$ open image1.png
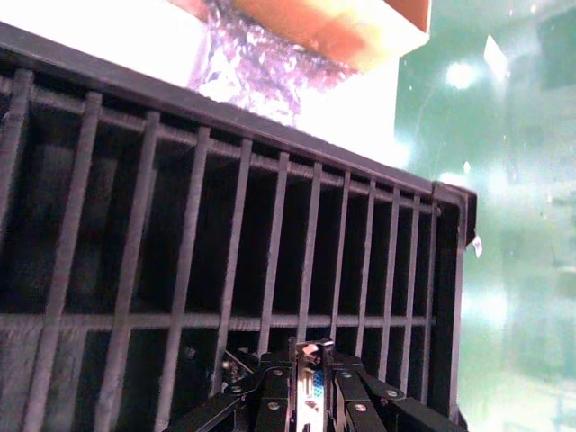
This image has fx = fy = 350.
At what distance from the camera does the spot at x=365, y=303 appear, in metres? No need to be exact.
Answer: About 0.37 metres from the camera.
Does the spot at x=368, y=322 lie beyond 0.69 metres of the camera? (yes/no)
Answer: no
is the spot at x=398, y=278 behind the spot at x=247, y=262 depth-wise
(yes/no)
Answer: yes
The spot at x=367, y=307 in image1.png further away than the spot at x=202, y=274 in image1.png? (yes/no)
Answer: yes
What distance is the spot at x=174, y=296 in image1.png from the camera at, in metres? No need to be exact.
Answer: I'd say 0.26 metres.
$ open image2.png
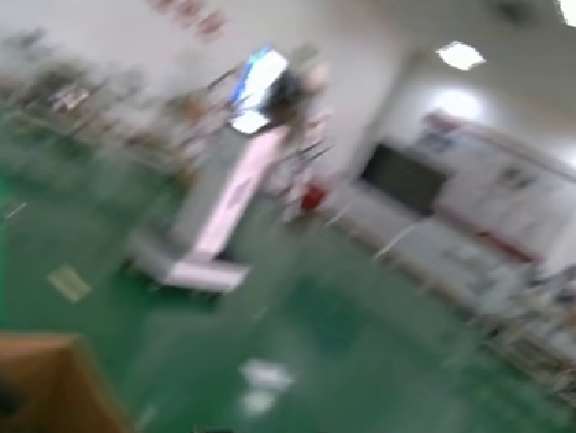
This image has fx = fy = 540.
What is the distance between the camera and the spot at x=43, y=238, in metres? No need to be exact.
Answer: Somewhere near 3.15 metres.
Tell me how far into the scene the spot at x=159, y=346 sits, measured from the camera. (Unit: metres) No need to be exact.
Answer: 2.66 metres, roughly.
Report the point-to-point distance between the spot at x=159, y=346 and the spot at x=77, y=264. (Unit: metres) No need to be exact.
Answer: It's about 0.78 metres.
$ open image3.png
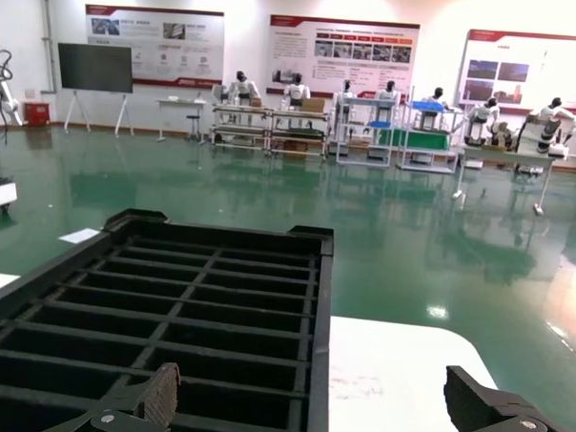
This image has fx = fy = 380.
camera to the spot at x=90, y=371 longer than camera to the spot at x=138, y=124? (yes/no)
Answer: no
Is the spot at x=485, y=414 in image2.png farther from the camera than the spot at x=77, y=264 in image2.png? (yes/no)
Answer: yes
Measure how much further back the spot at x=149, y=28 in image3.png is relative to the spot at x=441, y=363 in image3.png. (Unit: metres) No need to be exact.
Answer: Something like 5.69 metres.
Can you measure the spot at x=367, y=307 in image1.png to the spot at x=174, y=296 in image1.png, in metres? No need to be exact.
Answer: roughly 0.22 metres
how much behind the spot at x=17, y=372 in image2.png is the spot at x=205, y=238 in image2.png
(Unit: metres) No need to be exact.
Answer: Something like 2.68 metres.
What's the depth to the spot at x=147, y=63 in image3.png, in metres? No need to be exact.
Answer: I'd say 6.44 metres.
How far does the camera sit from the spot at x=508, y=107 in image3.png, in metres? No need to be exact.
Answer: The depth is 5.85 metres.
